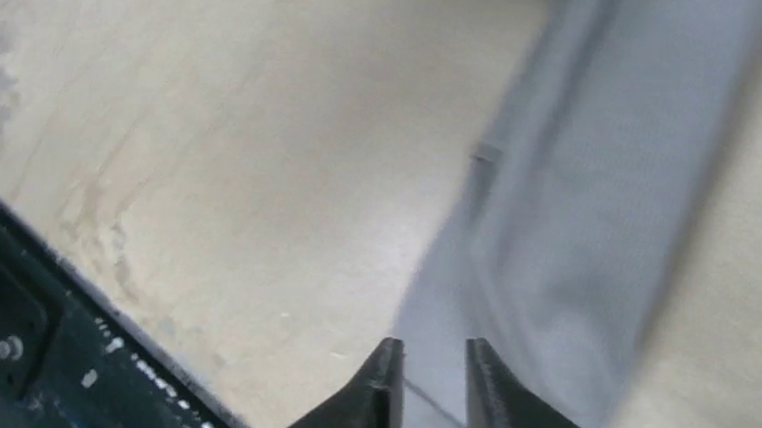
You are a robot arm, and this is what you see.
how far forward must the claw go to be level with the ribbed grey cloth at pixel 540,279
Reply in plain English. The remaining forward travel before the fingers are even with the ribbed grey cloth at pixel 540,279 is 0.060m.
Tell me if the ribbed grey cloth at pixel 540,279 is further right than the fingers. yes
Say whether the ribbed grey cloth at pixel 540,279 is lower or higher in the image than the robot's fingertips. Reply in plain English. In the image, the ribbed grey cloth at pixel 540,279 appears higher than the robot's fingertips.
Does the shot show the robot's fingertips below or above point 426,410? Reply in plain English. In the shot, the robot's fingertips are above point 426,410.
